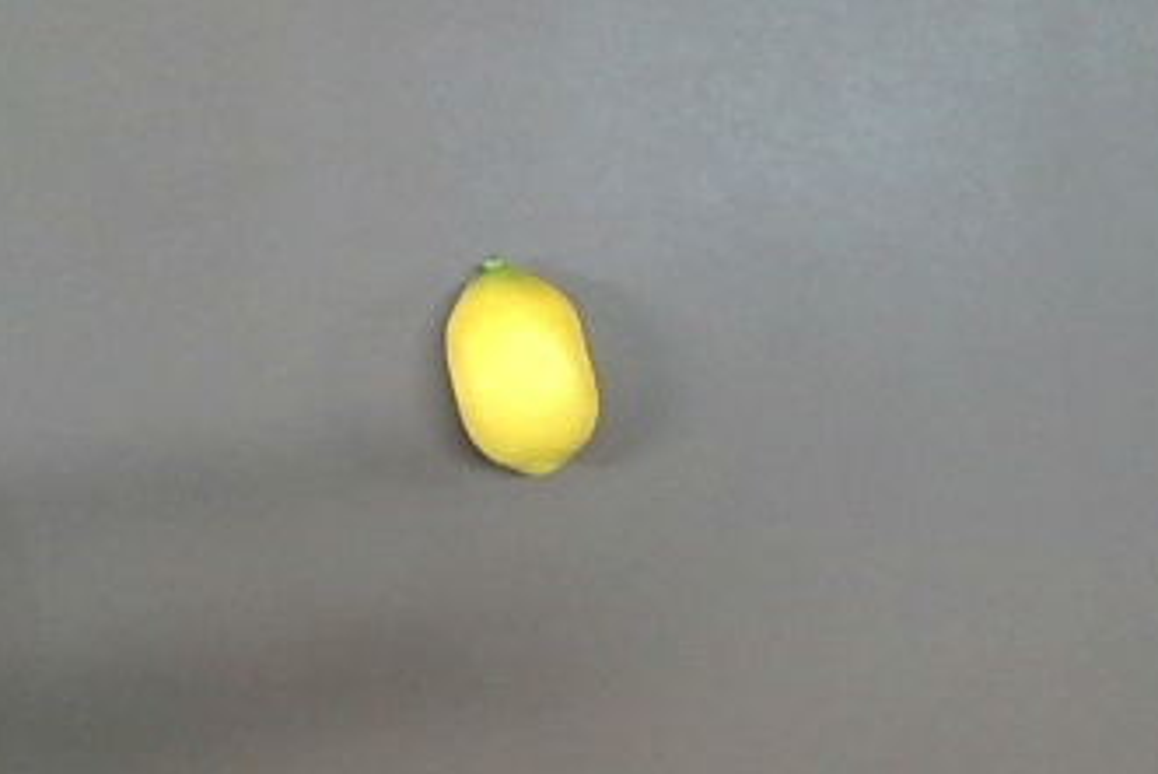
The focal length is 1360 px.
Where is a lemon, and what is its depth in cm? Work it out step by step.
Position in the image: (526, 394)
Opposite edges: (491, 262), (548, 471)
Apparent span = √((548 - 491)² + (471 - 262)²) = 217 px
True span ≈ 9.2 cm
Depth = focal length · true span / apparent span = 1360 · 9.2 / 217 = 57.7 cm
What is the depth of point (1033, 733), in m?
0.629
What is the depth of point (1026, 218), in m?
0.591
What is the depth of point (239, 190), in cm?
59.8
